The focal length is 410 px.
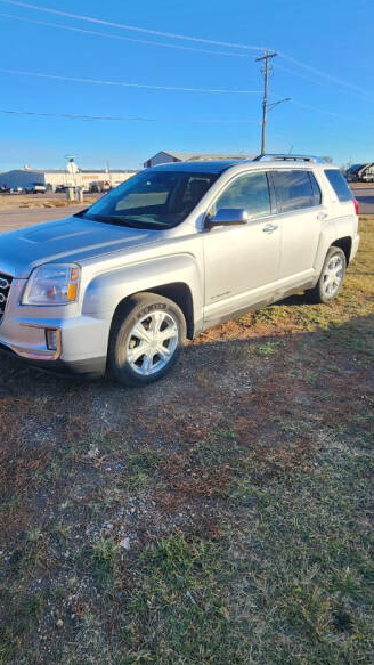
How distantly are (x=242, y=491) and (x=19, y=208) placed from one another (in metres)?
30.4

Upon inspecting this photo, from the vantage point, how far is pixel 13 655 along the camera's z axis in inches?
63.7

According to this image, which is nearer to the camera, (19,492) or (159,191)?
(19,492)

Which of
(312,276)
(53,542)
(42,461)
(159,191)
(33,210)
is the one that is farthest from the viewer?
(33,210)

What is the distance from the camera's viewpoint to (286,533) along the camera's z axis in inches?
84.6

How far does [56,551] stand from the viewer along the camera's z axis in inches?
80.4

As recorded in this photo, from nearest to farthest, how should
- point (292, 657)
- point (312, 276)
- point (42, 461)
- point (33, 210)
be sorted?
point (292, 657)
point (42, 461)
point (312, 276)
point (33, 210)

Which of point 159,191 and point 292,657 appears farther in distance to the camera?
point 159,191

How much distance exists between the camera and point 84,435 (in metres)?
2.87

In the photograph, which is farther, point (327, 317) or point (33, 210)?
point (33, 210)

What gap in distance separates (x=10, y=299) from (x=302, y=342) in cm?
298

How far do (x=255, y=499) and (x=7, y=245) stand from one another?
2.73m

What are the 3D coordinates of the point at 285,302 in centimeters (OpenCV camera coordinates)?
(140, -44, 582)

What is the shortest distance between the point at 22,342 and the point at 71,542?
1.47 meters

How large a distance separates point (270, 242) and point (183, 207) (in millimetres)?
1048

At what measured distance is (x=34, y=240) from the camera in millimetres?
3382

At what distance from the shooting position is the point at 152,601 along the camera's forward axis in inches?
71.3

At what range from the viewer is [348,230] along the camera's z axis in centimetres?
554

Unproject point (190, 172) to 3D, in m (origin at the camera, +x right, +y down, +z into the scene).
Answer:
(0.04, -1.67, 4.16)

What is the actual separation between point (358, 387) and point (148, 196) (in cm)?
279

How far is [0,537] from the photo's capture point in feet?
6.88

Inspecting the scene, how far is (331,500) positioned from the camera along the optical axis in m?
2.36

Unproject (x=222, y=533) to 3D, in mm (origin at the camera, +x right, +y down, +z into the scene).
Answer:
(182, 1023, 2143)
